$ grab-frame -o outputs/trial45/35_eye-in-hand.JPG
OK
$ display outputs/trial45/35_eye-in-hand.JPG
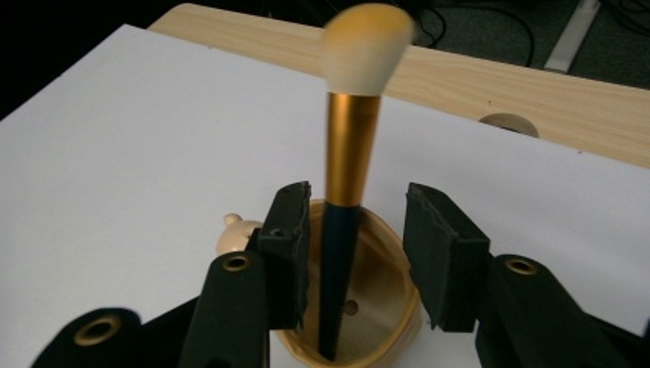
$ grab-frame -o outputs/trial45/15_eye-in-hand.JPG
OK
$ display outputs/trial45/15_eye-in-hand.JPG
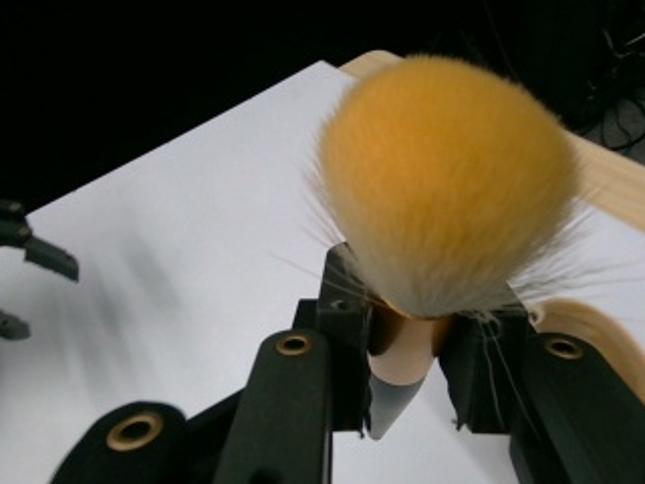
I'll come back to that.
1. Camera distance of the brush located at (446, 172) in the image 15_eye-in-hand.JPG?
From where the picture was taken, the brush located at (446, 172) in the image 15_eye-in-hand.JPG is about 0.053 m away.
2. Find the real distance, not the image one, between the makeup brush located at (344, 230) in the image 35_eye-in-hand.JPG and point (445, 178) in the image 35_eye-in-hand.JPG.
The real-world distance between the makeup brush located at (344, 230) in the image 35_eye-in-hand.JPG and point (445, 178) in the image 35_eye-in-hand.JPG is approximately 0.157 m.
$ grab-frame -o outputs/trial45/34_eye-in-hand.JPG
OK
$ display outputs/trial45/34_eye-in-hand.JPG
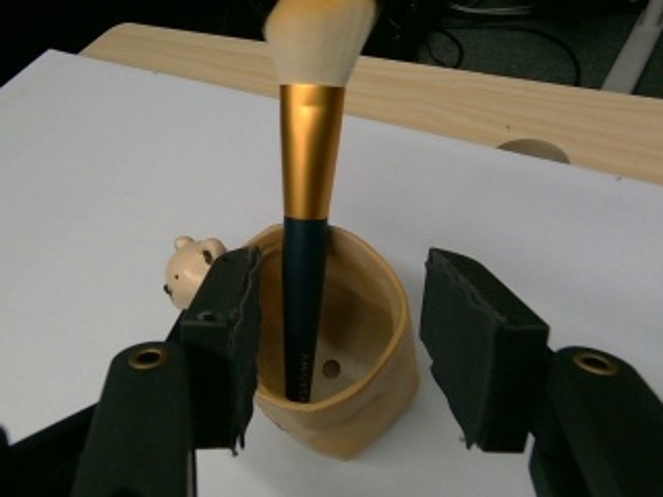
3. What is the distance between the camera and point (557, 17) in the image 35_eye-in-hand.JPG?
The distance between the lens and point (557, 17) in the image 35_eye-in-hand.JPG is 1.306 m.
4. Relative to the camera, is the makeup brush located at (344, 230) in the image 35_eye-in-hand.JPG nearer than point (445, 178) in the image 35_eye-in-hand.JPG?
Yes
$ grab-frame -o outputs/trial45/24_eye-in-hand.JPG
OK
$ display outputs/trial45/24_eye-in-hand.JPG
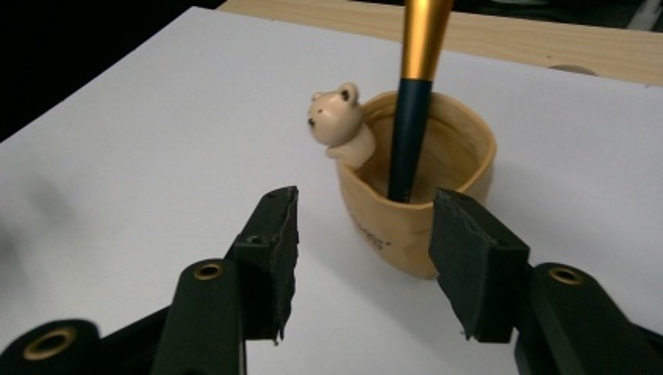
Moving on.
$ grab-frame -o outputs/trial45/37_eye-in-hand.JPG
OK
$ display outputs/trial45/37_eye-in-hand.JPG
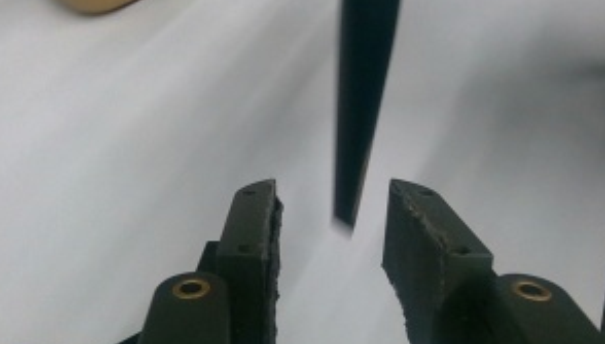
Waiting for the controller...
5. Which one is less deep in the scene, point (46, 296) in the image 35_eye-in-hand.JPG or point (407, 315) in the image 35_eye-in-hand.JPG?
Of point (46, 296) in the image 35_eye-in-hand.JPG and point (407, 315) in the image 35_eye-in-hand.JPG, the shallower in depth is point (407, 315) in the image 35_eye-in-hand.JPG.
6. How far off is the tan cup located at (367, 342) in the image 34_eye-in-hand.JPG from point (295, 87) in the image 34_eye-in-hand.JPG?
distance from point (295, 87) in the image 34_eye-in-hand.JPG to the tan cup located at (367, 342) in the image 34_eye-in-hand.JPG is roughly 0.118 m
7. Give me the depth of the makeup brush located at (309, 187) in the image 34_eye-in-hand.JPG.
The z-distance from the camera to the makeup brush located at (309, 187) in the image 34_eye-in-hand.JPG is 0.153 m.
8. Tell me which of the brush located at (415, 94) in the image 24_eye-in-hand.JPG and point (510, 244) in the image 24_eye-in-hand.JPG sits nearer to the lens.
When the brush located at (415, 94) in the image 24_eye-in-hand.JPG and point (510, 244) in the image 24_eye-in-hand.JPG are compared by distance to the camera, the closer is point (510, 244) in the image 24_eye-in-hand.JPG.
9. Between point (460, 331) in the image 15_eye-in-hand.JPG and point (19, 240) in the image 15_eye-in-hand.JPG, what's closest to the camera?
Of point (460, 331) in the image 15_eye-in-hand.JPG and point (19, 240) in the image 15_eye-in-hand.JPG, nearest the camera position is point (460, 331) in the image 15_eye-in-hand.JPG.
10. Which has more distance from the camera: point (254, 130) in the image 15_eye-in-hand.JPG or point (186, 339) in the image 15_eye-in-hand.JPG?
Of point (186, 339) in the image 15_eye-in-hand.JPG and point (254, 130) in the image 15_eye-in-hand.JPG, the one with the larger depth is point (254, 130) in the image 15_eye-in-hand.JPG.
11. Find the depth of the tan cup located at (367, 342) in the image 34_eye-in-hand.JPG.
The z-distance from the camera to the tan cup located at (367, 342) in the image 34_eye-in-hand.JPG is 0.208 m.
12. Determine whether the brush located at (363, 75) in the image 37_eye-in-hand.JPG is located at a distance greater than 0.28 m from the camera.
No
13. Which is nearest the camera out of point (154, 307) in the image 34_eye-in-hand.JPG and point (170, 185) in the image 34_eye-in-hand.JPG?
Looking at point (154, 307) in the image 34_eye-in-hand.JPG and point (170, 185) in the image 34_eye-in-hand.JPG, what sits nearer the lens is point (154, 307) in the image 34_eye-in-hand.JPG.
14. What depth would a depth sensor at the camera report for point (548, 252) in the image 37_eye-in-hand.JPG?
Along the camera's viewing axis, point (548, 252) in the image 37_eye-in-hand.JPG is 0.215 m out.
